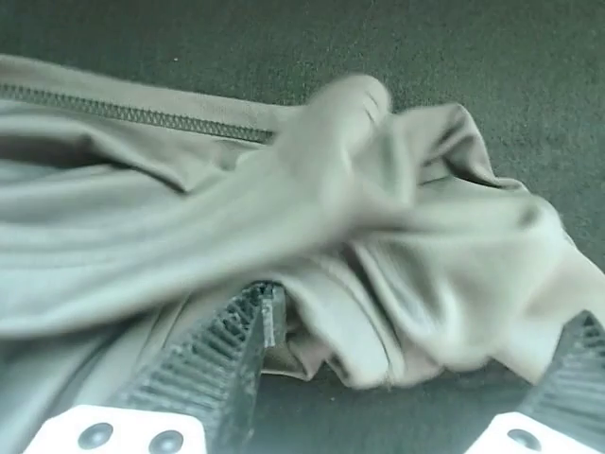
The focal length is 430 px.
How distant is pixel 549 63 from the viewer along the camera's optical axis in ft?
0.62

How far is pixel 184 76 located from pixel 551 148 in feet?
0.55

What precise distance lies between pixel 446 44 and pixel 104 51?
6.25 inches

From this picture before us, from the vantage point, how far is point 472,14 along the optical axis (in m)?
0.19

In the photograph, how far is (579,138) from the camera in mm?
187

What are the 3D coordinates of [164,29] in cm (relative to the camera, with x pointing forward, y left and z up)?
(20.1, 6.9, 9.3)

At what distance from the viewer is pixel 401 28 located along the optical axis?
194 mm

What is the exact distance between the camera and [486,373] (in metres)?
0.18

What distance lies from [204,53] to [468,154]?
12.7 cm

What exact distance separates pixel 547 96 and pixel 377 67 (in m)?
0.08

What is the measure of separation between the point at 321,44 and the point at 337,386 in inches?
5.96

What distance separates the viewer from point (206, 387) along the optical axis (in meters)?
0.09

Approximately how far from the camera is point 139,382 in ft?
0.28

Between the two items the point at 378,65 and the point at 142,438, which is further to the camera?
the point at 378,65

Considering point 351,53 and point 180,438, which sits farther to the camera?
point 351,53

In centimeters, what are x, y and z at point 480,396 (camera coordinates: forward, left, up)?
(17.8, -7.0, -7.1)

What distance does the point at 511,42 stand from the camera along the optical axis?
0.19 metres

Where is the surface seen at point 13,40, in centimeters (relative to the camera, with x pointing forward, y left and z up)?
(20.5, 14.5, 9.1)

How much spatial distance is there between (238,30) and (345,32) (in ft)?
0.16

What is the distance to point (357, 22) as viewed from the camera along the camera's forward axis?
7.69 inches

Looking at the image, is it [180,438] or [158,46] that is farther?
[158,46]
